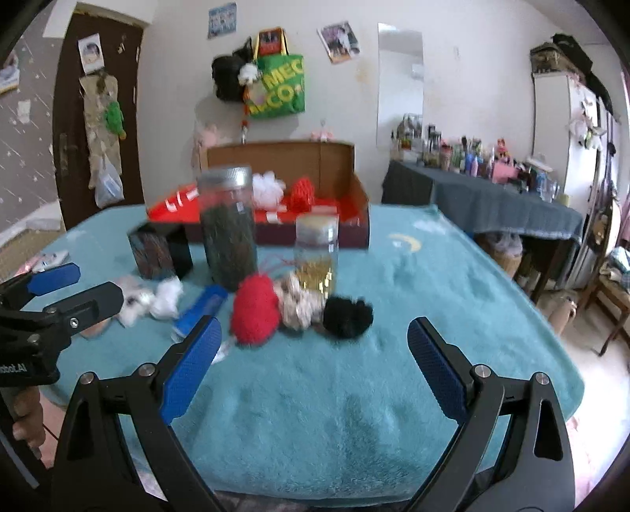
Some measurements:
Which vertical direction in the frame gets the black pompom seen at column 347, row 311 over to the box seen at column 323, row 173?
Up.
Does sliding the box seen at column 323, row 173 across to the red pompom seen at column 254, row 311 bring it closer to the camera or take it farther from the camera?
Closer.
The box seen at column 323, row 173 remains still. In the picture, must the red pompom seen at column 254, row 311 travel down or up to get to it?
Up.
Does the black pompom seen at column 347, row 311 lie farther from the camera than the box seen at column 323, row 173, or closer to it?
Closer.
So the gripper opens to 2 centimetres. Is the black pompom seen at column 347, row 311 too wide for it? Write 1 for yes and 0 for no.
1
